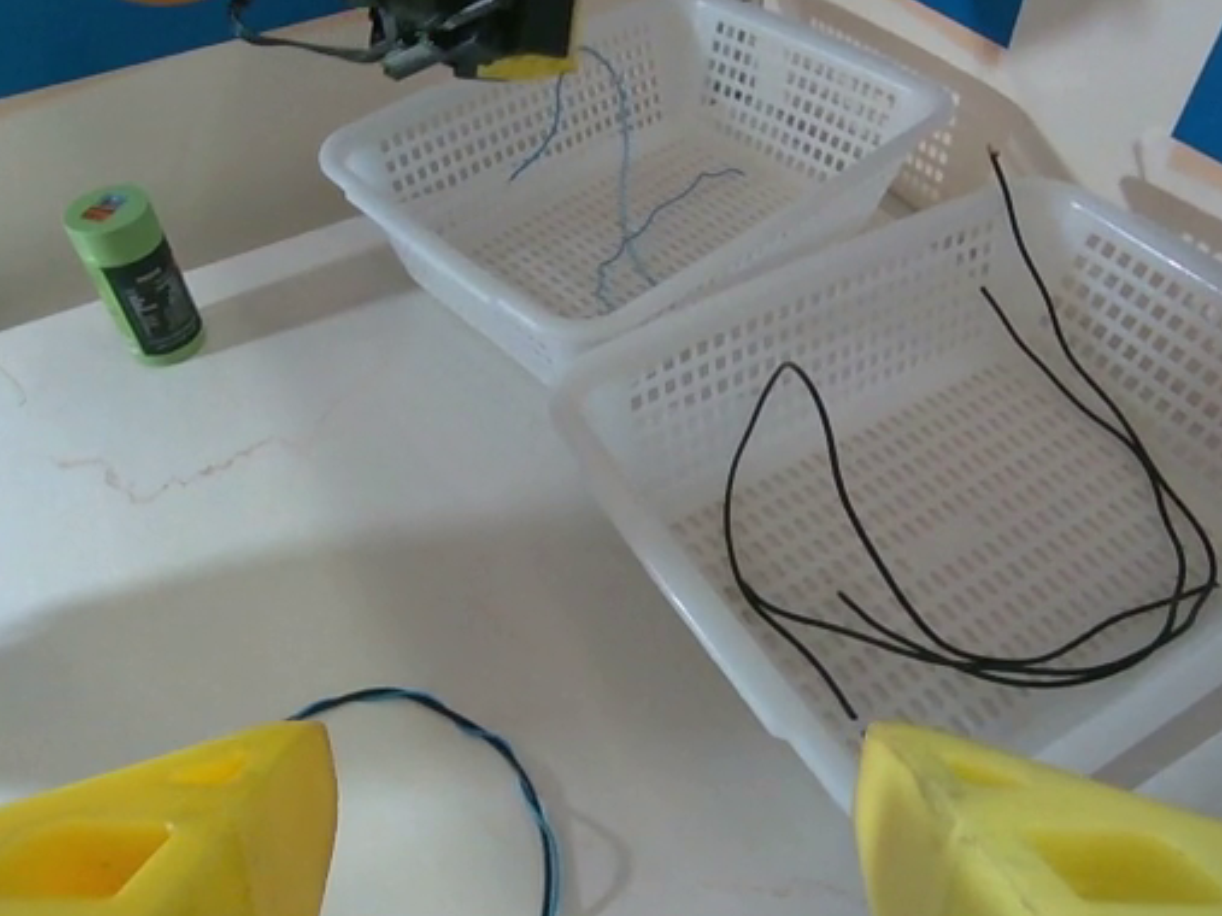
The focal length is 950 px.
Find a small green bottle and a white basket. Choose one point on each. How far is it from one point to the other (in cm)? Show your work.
Small green bottle: pixel (114, 227), depth ≈ 54.0 cm
White basket: pixel (1008, 514), depth ≈ 50.6 cm
Gap in the image plane ≈ 52.3 cm
Depth gap = 54.0 - 50.6 = 3.4 cm
Total distance = √(gap in the image plane² + depth gap²) = √(52.3² + 3.4²) = 52.4 cm
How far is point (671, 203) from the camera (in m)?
0.706
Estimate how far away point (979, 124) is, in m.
0.652
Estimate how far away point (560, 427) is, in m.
0.428
